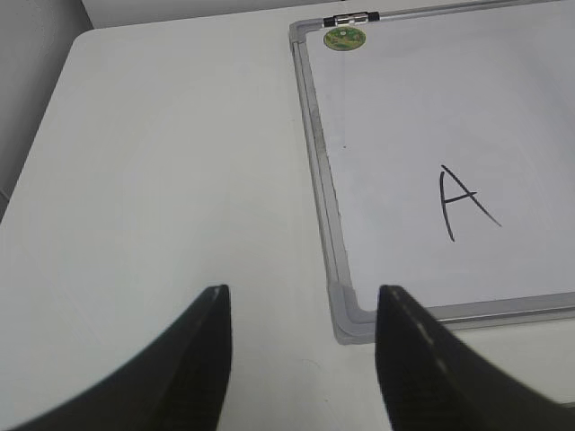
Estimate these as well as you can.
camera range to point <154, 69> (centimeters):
58.9
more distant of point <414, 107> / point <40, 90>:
point <40, 90>
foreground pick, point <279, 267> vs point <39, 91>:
point <279, 267>
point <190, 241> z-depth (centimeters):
41.1
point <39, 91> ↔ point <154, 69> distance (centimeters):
17.0
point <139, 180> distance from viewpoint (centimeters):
46.5
